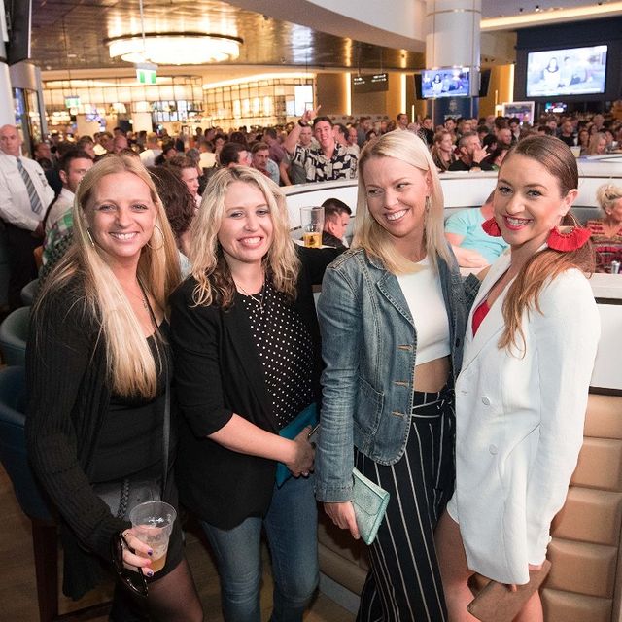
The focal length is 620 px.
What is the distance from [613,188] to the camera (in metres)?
4.41

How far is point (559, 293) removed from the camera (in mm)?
1285

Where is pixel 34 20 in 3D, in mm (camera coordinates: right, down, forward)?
(-5513, -5784, 12422)

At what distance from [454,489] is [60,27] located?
14.9 meters

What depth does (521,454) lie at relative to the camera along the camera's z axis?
1381 millimetres

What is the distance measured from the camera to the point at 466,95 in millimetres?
13641

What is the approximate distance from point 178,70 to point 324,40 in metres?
11.7

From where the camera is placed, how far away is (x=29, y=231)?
18.9 ft

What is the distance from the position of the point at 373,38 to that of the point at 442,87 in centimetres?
200

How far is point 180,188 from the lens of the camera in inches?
108

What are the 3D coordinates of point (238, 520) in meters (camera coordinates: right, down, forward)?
(-0.19, 0.56, 1.66)

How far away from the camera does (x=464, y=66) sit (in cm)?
1343

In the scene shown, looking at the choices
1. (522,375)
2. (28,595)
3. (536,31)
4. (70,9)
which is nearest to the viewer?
(522,375)

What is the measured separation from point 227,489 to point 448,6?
13913 mm

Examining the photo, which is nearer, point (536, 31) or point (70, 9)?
point (70, 9)

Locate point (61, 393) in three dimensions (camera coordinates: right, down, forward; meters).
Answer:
(-0.58, 0.19, 1.44)

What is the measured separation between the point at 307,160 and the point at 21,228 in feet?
9.87

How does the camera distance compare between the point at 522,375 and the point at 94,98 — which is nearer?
the point at 522,375

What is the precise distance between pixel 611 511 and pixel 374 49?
20.1 m

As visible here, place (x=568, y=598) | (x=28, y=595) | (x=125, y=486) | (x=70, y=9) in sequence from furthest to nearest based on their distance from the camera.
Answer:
1. (x=70, y=9)
2. (x=28, y=595)
3. (x=568, y=598)
4. (x=125, y=486)

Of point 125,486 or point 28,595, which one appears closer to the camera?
point 125,486

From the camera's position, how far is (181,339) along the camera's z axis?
1553 mm

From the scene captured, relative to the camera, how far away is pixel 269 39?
1709 centimetres
